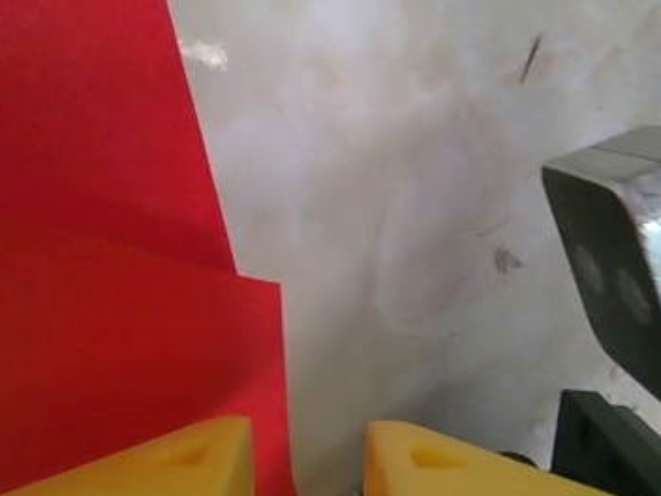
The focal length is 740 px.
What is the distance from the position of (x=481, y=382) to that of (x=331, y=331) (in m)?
0.058

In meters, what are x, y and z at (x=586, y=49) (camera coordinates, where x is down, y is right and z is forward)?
(-0.052, 0.067, 0.192)

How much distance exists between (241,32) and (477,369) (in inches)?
4.17

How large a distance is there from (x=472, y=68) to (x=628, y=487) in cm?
8.8

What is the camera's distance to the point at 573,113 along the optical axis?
19.3cm

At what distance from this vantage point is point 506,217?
0.180 m

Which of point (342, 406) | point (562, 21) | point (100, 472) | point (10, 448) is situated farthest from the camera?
point (562, 21)

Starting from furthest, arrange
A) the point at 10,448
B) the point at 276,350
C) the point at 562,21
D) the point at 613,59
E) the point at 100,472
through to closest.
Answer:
the point at 613,59, the point at 562,21, the point at 276,350, the point at 10,448, the point at 100,472

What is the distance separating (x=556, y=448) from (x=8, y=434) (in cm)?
11.0

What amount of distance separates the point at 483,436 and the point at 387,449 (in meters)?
0.117

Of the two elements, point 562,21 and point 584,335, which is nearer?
point 562,21

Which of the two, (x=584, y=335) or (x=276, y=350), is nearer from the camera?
(x=276, y=350)

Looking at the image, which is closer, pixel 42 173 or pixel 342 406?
pixel 42 173

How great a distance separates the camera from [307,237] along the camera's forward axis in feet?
0.448

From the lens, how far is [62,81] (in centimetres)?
9.0

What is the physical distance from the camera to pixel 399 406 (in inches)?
6.53

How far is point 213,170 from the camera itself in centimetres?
11.9

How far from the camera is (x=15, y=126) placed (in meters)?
0.087

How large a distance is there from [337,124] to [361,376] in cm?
5.3

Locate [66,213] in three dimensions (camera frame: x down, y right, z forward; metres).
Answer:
(-0.005, -0.034, 0.095)

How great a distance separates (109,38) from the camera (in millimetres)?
93

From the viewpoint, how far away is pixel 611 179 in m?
0.109

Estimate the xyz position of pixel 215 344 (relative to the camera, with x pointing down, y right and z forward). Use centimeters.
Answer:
(1.5, -1.8, 11.7)
